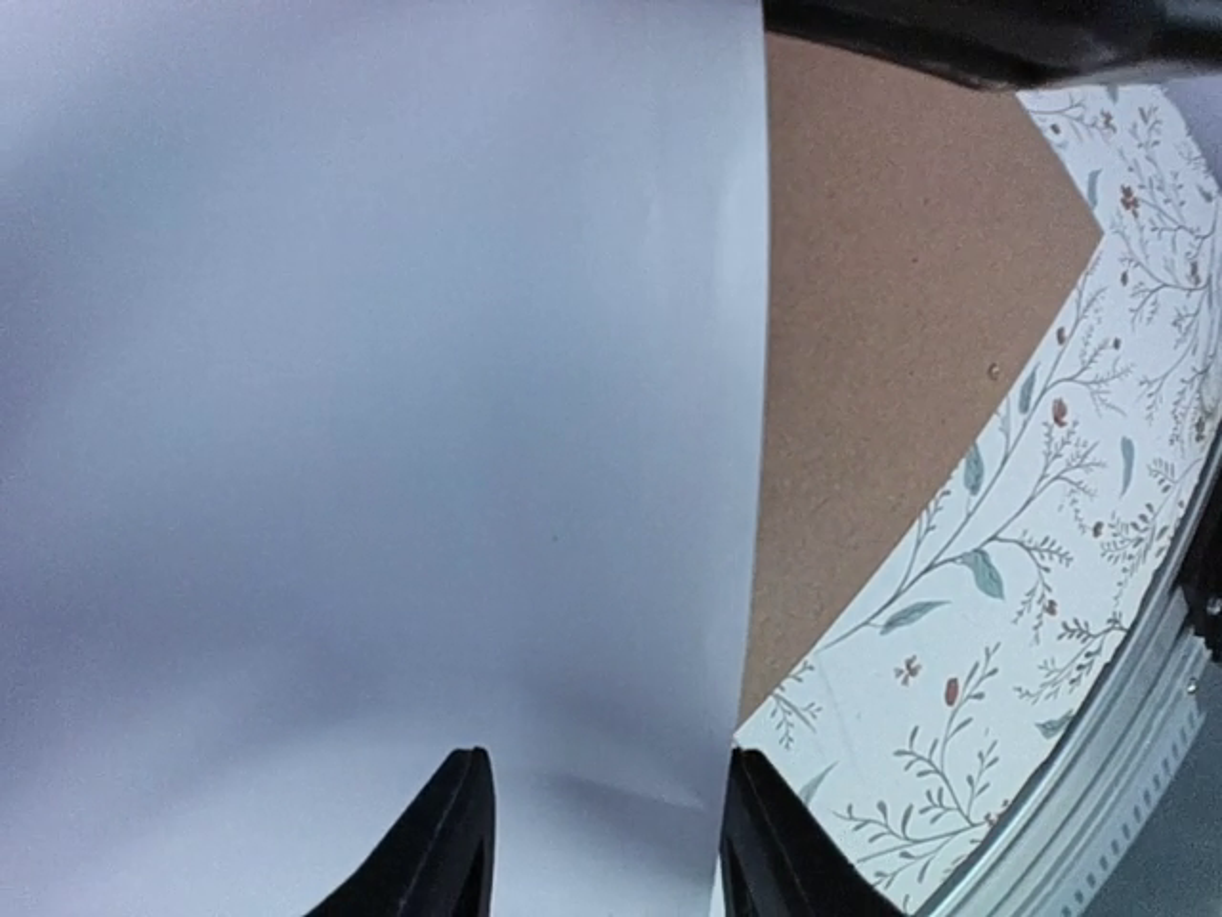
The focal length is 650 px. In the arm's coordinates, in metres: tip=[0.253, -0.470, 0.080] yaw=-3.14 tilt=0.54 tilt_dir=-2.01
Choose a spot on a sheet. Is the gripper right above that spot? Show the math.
Sheet: pixel (384, 304)
Where the gripper would land: (539, 662)
Offset right in the picture: about -0.039 m
Offset up in the picture: about 0.090 m
Picture right, in the arm's axes = (cos(yaw), sin(yaw)) = (cos(-3.14), sin(-3.14)) = (-1.000, -0.002)
Picture up, in the arm's axes = (-sin(yaw), cos(yaw)) = (0.002, -1.000)
Move = offset right * picture right + offset up * picture up = -0.039 * (-1.000, -0.002) + 0.090 * (0.002, -1.000) = (0.039, -0.090) m
Target = tip + move = (0.253, -0.470) + (0.039, -0.090) = (0.292, -0.560) m
Length of the move = sqrt(0.039^2 + (-0.090)^2) = 0.098 m
Lined up (within 0.02 m)? 0.098 >= 0.02, so no
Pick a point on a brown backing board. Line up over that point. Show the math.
Brown backing board: pixel (936, 237)
Where the gripper would land: (539, 662)
Offset right in the picture: about 0.136 m
Offset up in the picture: about 0.129 m
Picture right, in the arm's axes = (cos(yaw), sin(yaw)) = (cos(-3.14), sin(-3.14)) = (-1.000, -0.002)
Picture up, in the arm's axes = (-sin(yaw), cos(yaw)) = (0.002, -1.000)
Move = offset right * picture right + offset up * picture up = 0.136 * (-1.000, -0.002) + 0.129 * (0.002, -1.000) = (-0.136, -0.129) m
Target = tip + move = (0.253, -0.470) + (-0.136, -0.129) = (0.117, -0.599) m
Length of the move = sqrt((-0.136)^2 + (-0.129)^2) = 0.187 m
Lined up already (within 0.02 m)? 0.187 >= 0.02, so no
